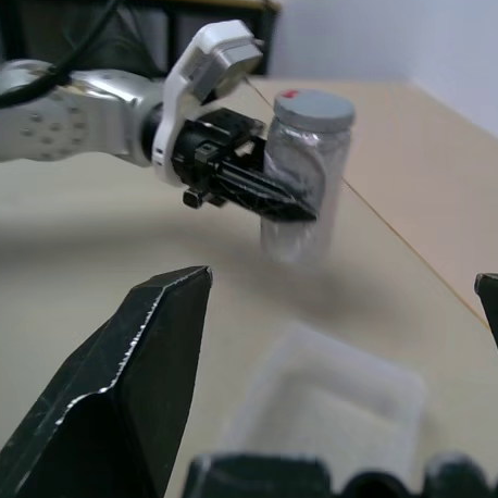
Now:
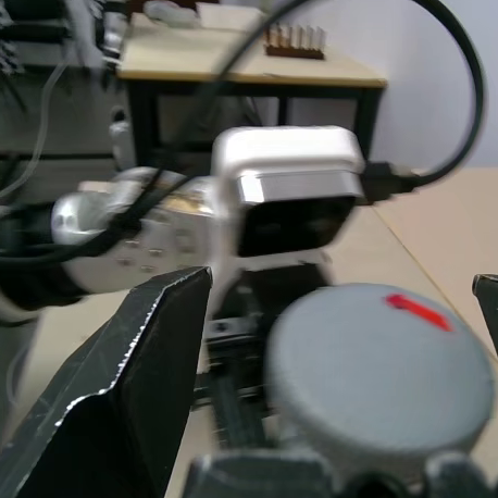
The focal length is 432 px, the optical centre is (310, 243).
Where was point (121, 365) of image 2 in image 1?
on the gripper
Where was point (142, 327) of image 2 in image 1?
on the gripper
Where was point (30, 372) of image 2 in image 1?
out of view
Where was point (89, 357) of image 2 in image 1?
on the gripper
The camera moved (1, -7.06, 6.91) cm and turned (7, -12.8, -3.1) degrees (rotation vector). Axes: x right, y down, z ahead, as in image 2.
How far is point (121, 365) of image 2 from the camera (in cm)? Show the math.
In image 1: it moves with the camera, so can't triangulate
Estimated depth ~ 6.0 cm
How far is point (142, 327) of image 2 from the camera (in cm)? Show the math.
In image 1: it moves with the camera, so can't triangulate
Estimated depth ~ 6.7 cm
